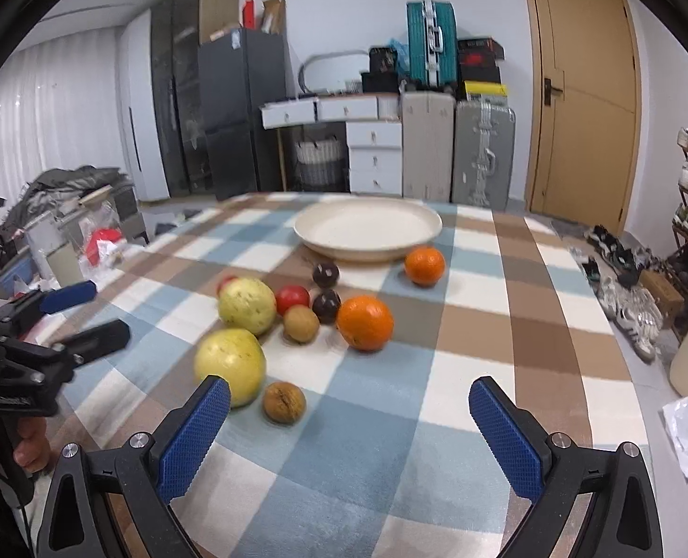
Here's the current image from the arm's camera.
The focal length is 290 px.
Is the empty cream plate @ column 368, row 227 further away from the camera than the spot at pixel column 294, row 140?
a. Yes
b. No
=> b.
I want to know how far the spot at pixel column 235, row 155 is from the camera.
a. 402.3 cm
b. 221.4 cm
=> b.
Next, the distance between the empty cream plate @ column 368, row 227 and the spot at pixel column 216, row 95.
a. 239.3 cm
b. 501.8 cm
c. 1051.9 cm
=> a.
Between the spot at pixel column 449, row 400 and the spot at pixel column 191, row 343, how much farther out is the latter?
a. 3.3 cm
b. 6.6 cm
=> b.
